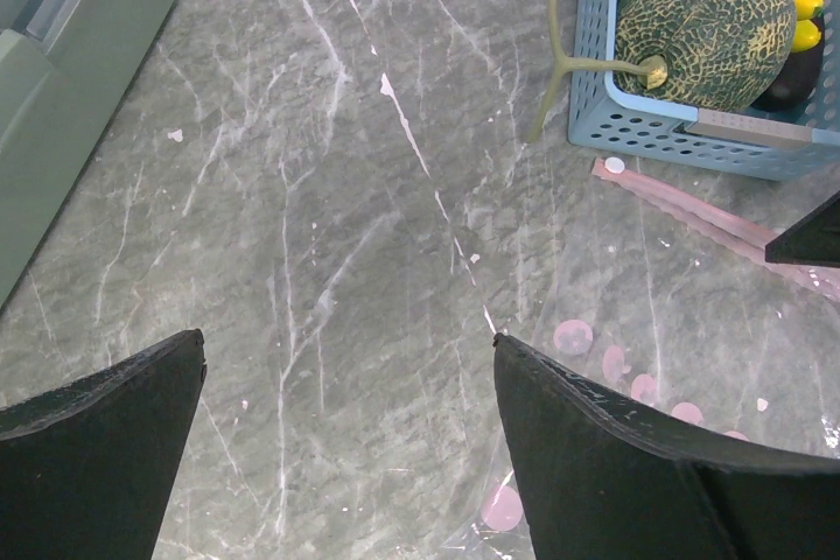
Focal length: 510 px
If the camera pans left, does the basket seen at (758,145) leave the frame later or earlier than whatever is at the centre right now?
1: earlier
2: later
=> 1
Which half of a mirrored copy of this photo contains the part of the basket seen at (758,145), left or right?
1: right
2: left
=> 2
